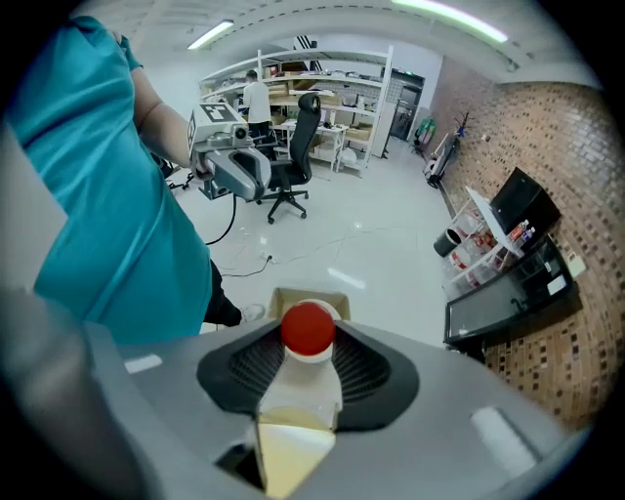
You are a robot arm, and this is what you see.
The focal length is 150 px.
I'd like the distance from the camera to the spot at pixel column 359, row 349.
Roughly 7.2 cm.
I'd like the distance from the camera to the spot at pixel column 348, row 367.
Roughly 8.0 cm.
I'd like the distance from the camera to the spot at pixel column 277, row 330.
Roughly 9.3 cm.
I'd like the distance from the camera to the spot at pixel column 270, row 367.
Roughly 8.1 cm.
